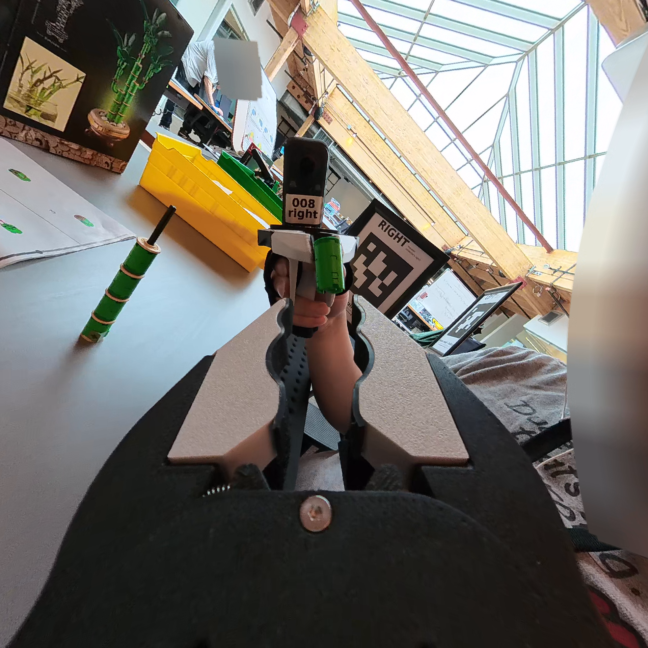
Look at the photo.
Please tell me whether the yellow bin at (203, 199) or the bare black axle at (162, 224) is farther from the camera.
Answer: The yellow bin
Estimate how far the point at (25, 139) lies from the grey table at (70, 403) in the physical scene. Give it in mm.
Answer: 409 mm
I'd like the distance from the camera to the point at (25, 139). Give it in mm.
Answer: 362 mm
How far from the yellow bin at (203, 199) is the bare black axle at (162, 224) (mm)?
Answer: 388 mm
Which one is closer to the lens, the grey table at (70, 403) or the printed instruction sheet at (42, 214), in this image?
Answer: The grey table
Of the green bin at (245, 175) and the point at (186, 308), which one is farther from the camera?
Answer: The green bin at (245, 175)
